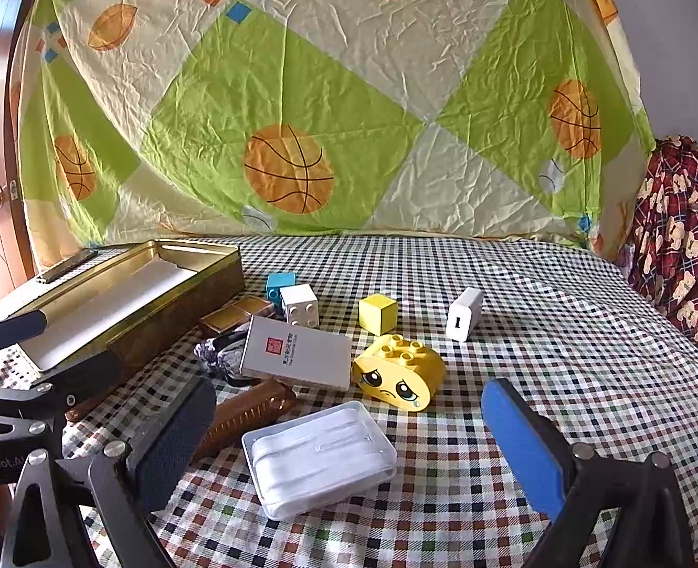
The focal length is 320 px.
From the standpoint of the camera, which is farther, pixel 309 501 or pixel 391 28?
pixel 391 28

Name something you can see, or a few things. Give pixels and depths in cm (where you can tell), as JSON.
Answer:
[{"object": "white box", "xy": [297, 352], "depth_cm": 22.2}, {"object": "clear case", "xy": [318, 456]}, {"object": "yellow crying-face block", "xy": [400, 372], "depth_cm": 21.0}, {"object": "white charger", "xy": [464, 315], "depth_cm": 28.4}, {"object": "checked tablecloth", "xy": [528, 346], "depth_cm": 27.8}]

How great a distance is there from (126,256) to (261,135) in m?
0.296

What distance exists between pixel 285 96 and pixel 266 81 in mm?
45

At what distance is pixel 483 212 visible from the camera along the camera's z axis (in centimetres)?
54.0

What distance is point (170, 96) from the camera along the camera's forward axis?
45.3 cm

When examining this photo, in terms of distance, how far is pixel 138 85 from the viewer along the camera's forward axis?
43.5 cm

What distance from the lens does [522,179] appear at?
508 millimetres

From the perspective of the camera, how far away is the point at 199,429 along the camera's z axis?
88mm

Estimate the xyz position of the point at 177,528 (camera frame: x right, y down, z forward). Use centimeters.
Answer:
(-9.6, 13.7, 12.3)

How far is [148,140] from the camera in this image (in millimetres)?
491

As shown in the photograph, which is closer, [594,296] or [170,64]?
[594,296]

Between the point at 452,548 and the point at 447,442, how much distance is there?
0.076 metres

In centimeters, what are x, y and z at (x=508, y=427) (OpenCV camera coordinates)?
(5.0, 4.5, 8.5)

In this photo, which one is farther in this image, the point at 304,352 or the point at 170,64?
the point at 170,64

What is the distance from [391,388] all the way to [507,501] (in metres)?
0.114

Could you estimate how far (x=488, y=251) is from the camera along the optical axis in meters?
0.510

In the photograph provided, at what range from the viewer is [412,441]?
190mm
